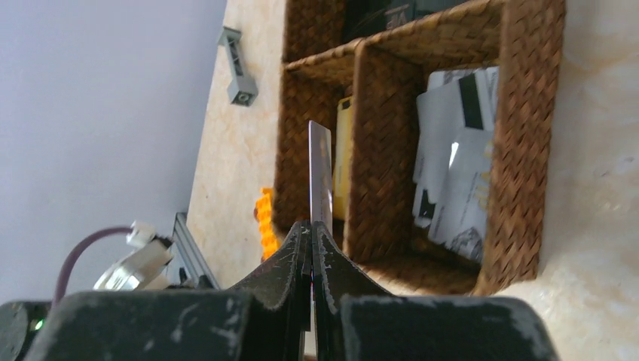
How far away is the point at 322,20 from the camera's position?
31.3 cm

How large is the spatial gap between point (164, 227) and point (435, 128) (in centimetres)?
68.8

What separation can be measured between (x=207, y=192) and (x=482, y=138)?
0.529m

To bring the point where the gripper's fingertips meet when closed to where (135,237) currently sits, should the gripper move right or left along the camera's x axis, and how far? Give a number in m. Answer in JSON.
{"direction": "left", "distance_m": 0.161}

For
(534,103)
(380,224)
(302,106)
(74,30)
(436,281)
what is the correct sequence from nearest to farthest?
(534,103) → (436,281) → (380,224) → (302,106) → (74,30)

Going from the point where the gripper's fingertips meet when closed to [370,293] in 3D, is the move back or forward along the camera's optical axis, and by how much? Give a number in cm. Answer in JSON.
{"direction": "back", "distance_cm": 7.5}

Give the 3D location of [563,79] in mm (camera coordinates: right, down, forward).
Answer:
(147, -63, 194)

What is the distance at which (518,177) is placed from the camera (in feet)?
0.548

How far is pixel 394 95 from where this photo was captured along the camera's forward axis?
244 mm

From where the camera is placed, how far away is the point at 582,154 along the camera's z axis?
0.611ft

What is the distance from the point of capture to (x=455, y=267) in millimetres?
234

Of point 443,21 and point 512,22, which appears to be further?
point 443,21

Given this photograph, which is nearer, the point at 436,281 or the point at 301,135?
the point at 436,281

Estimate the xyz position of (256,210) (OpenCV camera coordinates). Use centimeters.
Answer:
(-8.3, 3.7, 42.9)

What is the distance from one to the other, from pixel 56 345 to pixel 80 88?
2.187 ft

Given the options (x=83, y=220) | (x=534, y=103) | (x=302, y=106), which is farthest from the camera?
(x=83, y=220)

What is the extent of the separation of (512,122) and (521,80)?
0.023 metres

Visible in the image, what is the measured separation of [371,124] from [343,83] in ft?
0.339

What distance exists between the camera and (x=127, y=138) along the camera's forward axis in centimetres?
62.3

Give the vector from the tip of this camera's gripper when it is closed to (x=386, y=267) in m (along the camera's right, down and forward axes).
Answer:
(0.048, 0.036, 0.069)

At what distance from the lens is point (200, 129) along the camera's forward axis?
69.8 centimetres

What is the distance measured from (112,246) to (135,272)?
0.534 m

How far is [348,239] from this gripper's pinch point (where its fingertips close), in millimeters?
81

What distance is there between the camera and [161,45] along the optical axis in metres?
0.586

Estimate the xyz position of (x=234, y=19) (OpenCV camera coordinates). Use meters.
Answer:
(-0.145, -0.279, 0.551)

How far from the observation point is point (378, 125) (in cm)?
23.5

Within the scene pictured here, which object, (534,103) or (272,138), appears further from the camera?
(272,138)
